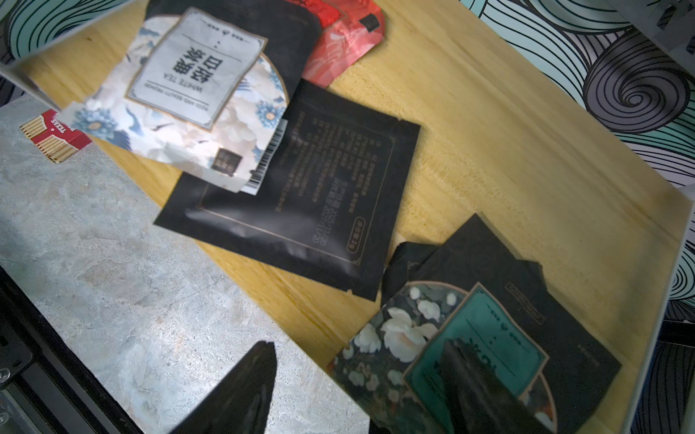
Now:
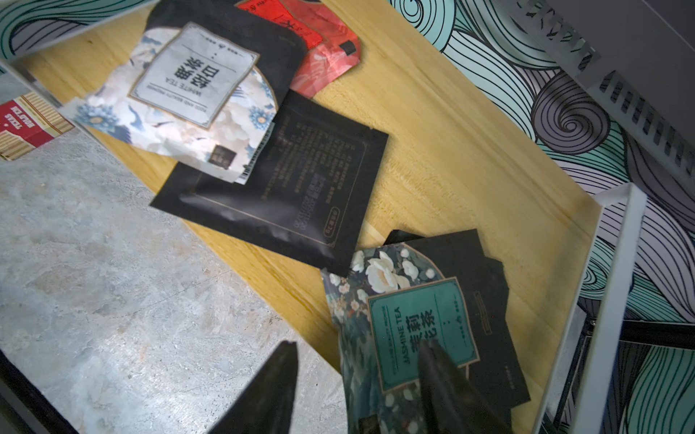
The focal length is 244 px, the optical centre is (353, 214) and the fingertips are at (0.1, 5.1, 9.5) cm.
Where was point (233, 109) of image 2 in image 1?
[238, 105]
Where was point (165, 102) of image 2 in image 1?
[164, 101]
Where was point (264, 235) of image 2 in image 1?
[279, 253]
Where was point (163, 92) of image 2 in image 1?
[162, 90]
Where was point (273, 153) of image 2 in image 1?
[286, 156]
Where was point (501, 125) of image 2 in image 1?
[557, 103]
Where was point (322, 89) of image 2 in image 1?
[340, 75]
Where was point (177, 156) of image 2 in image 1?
[178, 163]
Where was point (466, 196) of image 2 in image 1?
[515, 195]
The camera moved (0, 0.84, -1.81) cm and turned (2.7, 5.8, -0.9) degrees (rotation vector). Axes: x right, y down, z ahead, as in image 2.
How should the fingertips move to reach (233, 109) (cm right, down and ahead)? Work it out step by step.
Match in image 1: (238, 105)
Lens distortion: small
With the camera's turn undone = (238, 105) rotated by (-2.7, -5.8, 0.9) degrees = (211, 111)
Disparity in x = 211 - 233 = -22 px
Pixels from centre = 211 - 353 = -142 px
Depth = (focal length * move right - pixels from centre * move ahead) / disparity = (244 * 0 - (-142) * (-1.81)) / (-22) = (0 - 257.02) / (-22) = -257.02 / (-22) = 11.7 cm
Right of the camera: about -5.8 cm
Down from the camera: about -4.7 cm
From the fingertips = (right, down, depth) - fingertips = (-5.8, -4.7, 11.7) - (0.1, 5.1, 9.5) = (-5.9, -9.8, 2.2) cm
Between the fingers? no
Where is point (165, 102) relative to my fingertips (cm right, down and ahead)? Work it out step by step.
Match in image 1: (164, 101)
Lens distortion: small
With the camera's turn undone = (164, 101) rotated by (-2.7, -5.8, 0.9) degrees = (128, 102)
Disparity in x = 128 - 165 = -37 px
Pixels from centre = 128 - 353 = -225 px
Depth = (focal length * move right - pixels from centre * move ahead) / disparity = (244 * 0 - (-225) * (-1.81)) / (-37) = (0 - 407.25) / (-37) = -407.25 / (-37) = 11.0 cm
Right of the camera: about -8.5 cm
Down from the camera: about -4.7 cm
From the fingertips = (right, down, depth) - fingertips = (-8.5, -4.7, 11.0) - (0.1, 5.1, 9.5) = (-8.6, -9.8, 1.5) cm
Between the fingers? no
